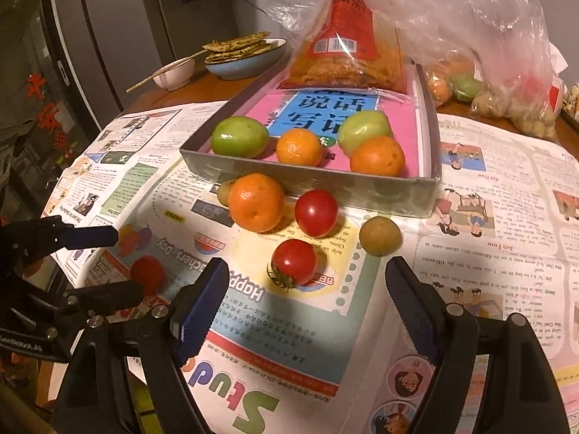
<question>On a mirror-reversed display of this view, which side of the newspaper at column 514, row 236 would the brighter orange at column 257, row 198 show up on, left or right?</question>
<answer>Right</answer>
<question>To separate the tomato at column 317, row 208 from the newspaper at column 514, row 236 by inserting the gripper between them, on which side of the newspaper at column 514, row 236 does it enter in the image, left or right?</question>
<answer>Left</answer>
